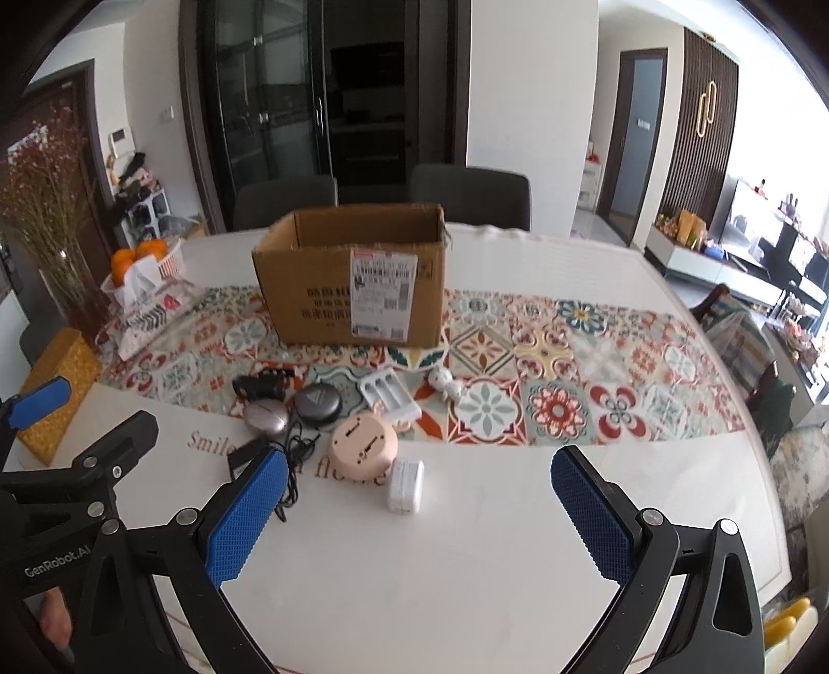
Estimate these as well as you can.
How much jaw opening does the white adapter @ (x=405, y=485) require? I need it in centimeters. 3 cm.
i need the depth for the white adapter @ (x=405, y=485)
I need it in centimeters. 26 cm.
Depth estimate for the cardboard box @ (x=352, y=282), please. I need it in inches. 15 in.
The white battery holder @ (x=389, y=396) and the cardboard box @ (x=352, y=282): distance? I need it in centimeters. 14 cm.
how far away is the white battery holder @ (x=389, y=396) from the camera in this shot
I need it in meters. 0.38 m.
